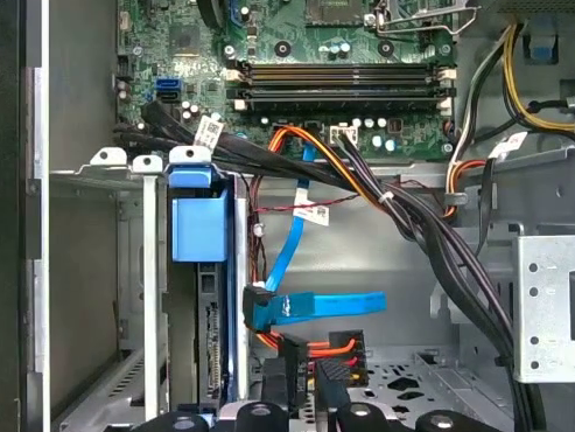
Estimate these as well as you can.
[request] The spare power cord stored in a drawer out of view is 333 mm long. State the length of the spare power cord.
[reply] The spare power cord is 333 mm long.
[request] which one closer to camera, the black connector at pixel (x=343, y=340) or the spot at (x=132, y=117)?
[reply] the black connector at pixel (x=343, y=340)
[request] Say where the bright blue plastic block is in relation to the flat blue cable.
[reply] To the left of the cable
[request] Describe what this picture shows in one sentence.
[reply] The picture shows the inside of an open desktop computer case, with a green circuit board at the top, bundles of cables, a blue flat cable, and metal drive bays below.
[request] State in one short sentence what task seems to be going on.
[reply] A robot or hand-held gripper seems to be handling cables inside an open computer.
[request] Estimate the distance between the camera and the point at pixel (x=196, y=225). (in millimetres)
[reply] 193 millimetres
